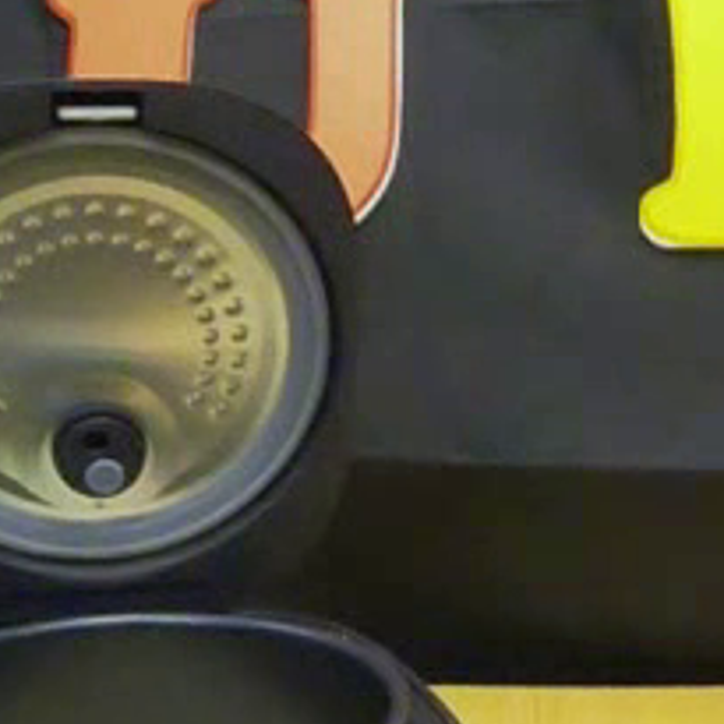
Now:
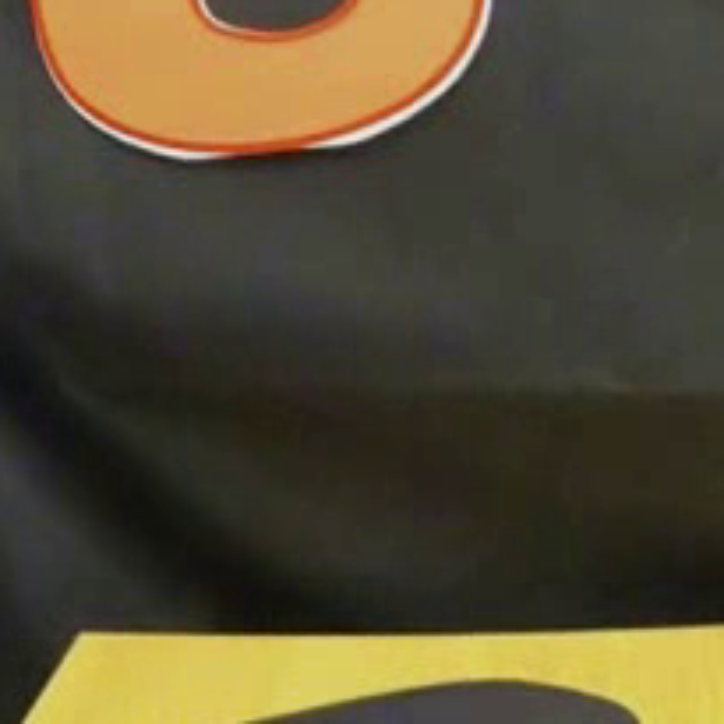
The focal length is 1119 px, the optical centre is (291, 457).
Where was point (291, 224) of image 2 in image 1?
hidden
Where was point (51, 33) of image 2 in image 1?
hidden
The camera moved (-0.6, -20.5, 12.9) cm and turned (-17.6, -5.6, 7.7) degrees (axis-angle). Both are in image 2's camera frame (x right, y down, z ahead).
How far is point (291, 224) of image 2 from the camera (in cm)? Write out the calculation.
Match in image 1: hidden, so can't triangulate
Estimated depth ~ 60.9 cm
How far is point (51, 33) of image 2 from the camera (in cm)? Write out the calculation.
Match in image 1: hidden, so can't triangulate
Estimated depth ~ 61.5 cm
